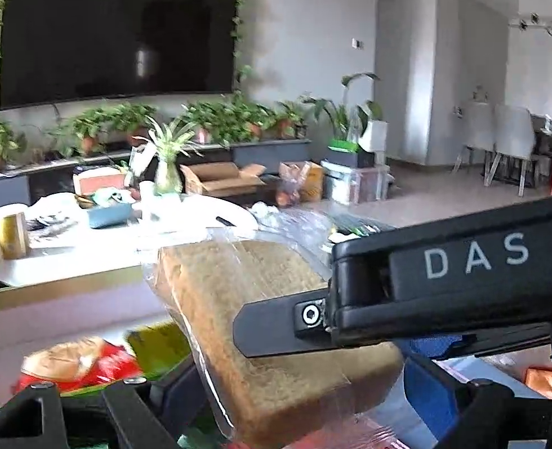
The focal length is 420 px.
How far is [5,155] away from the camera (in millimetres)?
2006

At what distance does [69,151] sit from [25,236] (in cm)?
160.0

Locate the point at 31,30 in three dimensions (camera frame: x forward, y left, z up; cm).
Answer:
(200.2, 145.5, 117.4)

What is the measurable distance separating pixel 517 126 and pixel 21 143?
13.722 feet

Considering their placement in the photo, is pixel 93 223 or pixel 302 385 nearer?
pixel 302 385

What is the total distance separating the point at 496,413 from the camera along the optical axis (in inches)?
3.07

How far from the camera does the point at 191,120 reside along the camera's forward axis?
2.718 meters

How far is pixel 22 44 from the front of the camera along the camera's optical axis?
2000 mm

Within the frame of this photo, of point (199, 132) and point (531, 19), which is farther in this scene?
point (531, 19)

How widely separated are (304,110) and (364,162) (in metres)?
0.662

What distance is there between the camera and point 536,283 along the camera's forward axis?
66 millimetres

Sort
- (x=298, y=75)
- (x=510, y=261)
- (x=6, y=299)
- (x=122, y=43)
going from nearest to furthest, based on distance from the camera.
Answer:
(x=510, y=261) → (x=6, y=299) → (x=122, y=43) → (x=298, y=75)

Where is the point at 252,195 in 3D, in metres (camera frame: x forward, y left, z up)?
(2.672, 0.152, 0.186)

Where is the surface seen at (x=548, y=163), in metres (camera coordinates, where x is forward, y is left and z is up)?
(4.330, -3.286, 0.822)

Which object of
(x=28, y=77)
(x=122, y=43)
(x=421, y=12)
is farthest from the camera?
(x=421, y=12)

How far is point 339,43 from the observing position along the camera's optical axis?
11.035ft

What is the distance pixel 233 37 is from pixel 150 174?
1.801 meters

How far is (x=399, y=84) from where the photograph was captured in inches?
165.72

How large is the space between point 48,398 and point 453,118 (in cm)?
505.1

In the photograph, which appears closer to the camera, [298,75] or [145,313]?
[145,313]

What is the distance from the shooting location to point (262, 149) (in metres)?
2.918

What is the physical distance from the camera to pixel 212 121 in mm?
2755

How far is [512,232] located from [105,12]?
2762 millimetres
